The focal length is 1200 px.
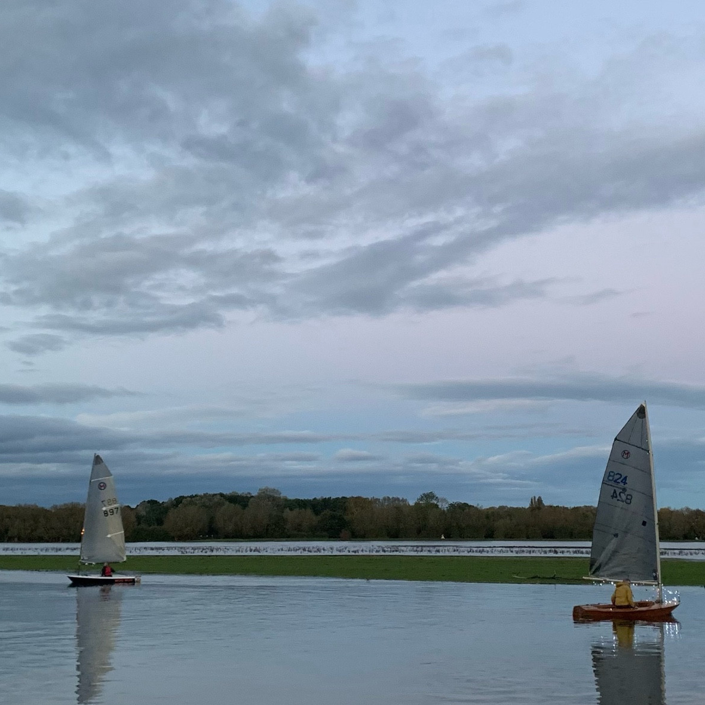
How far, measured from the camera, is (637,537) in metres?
56.3

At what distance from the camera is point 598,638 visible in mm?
48118

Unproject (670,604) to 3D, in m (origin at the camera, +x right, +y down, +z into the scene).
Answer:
(14.02, 11.13, 52.45)

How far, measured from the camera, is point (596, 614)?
175 feet

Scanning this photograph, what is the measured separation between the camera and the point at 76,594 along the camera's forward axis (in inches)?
3097

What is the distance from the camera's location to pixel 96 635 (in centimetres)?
5022

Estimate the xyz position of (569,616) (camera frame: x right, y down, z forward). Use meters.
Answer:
(10.67, 13.00, 58.83)

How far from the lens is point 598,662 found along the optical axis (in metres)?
39.9

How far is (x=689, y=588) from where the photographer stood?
7902 centimetres

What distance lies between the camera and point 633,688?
33.6 meters

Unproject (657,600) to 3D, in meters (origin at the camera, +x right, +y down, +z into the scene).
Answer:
(14.11, 11.49, 55.09)

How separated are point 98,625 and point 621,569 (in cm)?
2439

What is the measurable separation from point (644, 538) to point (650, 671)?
19.3 metres

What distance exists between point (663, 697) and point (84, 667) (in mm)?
18429

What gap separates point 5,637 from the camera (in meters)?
49.9
